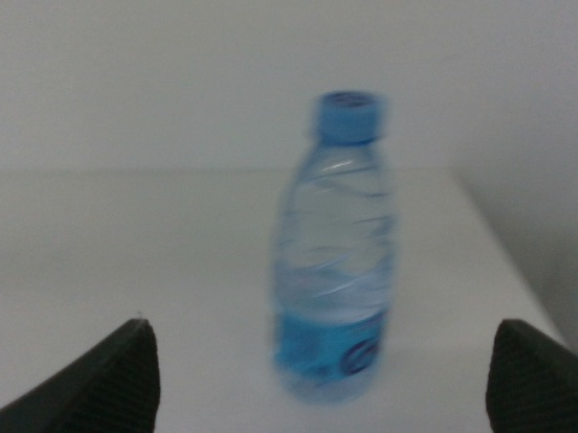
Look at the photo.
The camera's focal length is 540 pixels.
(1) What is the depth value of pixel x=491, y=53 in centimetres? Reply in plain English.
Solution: The photo places pixel x=491, y=53 at a depth of 52.3 cm.
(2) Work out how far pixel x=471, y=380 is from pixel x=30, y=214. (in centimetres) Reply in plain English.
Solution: As the crow flies, pixel x=471, y=380 to pixel x=30, y=214 is 39.6 cm.
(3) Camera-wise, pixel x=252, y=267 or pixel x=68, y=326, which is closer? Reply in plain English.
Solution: Of pixel x=252, y=267 and pixel x=68, y=326, the lower depth value goes to pixel x=68, y=326.
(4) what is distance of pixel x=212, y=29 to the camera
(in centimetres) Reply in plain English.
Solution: Pixel x=212, y=29 has a depth from the camera of 49.5 cm.
